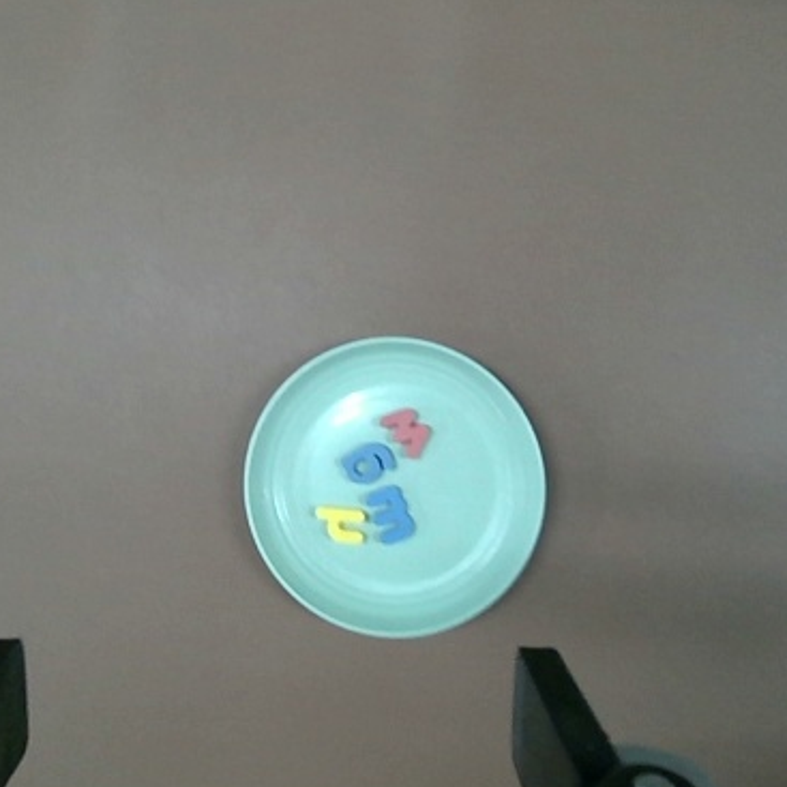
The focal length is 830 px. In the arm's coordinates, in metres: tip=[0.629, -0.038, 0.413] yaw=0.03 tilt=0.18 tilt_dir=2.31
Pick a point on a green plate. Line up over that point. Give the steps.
Green plate: at (395, 470)
Spot straight below the gripper: (383, 493)
Offset right in the picture ≈ 0.008 m
Offset up in the picture ≈ 0.015 m
Picture right, in the arm's axes = (cos(yaw), sin(yaw)) = (cos(0.03), sin(0.03)) = (1.000, 0.030)
Picture up, in the arm's axes = (-sin(yaw), cos(yaw)) = (-0.030, 1.000)
Move = offset right × picture right + offset up × picture up = 0.008 × (1.000, 0.030) + 0.015 × (-0.030, 1.000) = (0.008, 0.015) m
Goal = tip + move = (0.629, -0.038) + (0.008, 0.015) = (0.637, -0.023) m
Distance to move = √(0.008² + 0.015²) = 0.017 m
Lined up before moving (within 0.02 m)? 0.017 < 0.02, so yes
